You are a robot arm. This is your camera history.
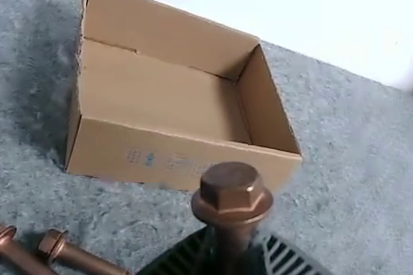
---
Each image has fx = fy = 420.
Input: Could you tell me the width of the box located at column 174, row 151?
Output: about 6.2 inches
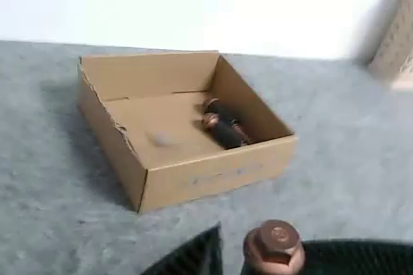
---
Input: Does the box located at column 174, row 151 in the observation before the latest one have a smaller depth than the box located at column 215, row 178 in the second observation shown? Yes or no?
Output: yes
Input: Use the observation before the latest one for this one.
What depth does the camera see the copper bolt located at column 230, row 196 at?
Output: about 3.9 inches
